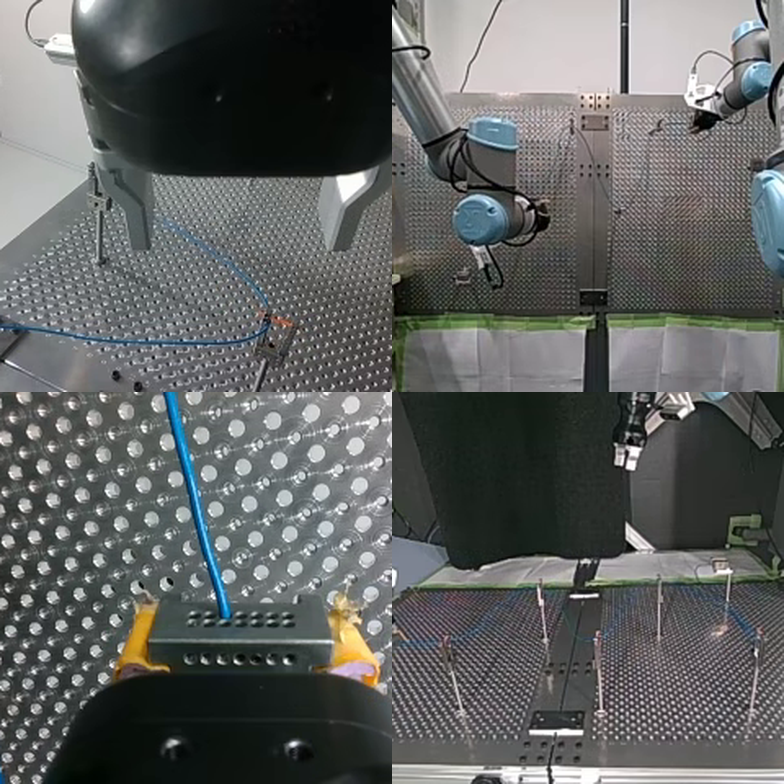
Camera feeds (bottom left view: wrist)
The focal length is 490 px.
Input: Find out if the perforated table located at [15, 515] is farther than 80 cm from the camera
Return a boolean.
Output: False
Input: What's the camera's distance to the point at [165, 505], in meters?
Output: 0.299 m or so.
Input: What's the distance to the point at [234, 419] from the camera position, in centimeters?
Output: Roughly 29.1 cm from the viewpoint.
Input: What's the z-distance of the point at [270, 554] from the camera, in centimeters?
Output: Somewhere near 30.9 cm.
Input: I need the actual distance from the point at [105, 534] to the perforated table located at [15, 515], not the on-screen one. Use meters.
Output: Looks like 0.060 m.
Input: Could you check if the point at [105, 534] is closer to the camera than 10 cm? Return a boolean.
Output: False
